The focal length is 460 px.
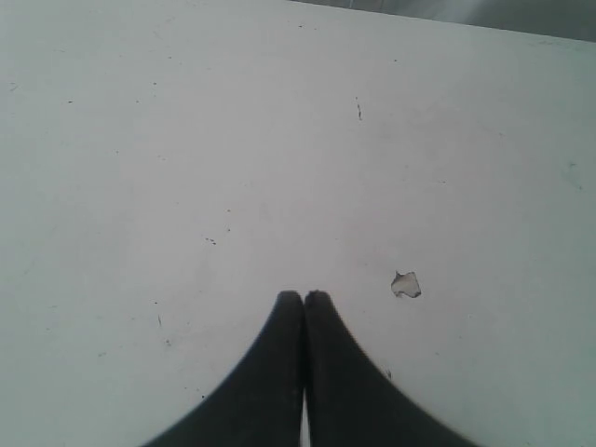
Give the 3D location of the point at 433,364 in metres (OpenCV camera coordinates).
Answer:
(0.080, 0.094, 0.269)

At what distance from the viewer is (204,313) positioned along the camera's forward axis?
0.893ft

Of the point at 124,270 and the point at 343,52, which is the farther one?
the point at 343,52

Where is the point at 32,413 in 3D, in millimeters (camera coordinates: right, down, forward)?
(-127, 101, 221)

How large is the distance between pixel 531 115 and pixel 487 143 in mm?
79

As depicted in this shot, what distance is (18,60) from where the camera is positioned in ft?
1.407

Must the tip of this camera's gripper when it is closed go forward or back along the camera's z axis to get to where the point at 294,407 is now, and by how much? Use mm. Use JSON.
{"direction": "back", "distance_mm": 51}

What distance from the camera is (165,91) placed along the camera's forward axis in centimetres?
42.4

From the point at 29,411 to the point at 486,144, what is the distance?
0.399 meters

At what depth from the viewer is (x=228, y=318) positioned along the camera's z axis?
27.2 centimetres

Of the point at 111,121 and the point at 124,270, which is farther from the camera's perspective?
the point at 111,121

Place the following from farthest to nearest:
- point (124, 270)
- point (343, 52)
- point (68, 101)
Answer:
1. point (343, 52)
2. point (68, 101)
3. point (124, 270)

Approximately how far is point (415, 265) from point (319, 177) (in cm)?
10.5

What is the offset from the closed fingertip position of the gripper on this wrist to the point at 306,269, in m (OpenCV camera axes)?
(0.005, 0.013, 0.186)

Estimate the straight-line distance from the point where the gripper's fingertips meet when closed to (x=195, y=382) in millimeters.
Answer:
148

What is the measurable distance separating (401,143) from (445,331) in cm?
18.5

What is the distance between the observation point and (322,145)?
1.312 feet

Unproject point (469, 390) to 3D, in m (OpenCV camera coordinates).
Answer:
(0.098, 0.106, 0.260)

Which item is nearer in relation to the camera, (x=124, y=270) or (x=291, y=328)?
(x=291, y=328)

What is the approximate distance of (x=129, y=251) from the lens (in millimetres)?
297

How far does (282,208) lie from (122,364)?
0.151 meters

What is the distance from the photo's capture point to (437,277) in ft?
1.039

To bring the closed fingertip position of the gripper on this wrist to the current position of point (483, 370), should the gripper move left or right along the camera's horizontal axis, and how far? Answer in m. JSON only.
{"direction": "right", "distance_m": 0.108}

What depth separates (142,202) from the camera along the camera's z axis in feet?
1.079

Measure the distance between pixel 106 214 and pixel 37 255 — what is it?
0.161ft

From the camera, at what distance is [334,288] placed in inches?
11.74

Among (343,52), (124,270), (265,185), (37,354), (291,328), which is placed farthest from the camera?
(343,52)
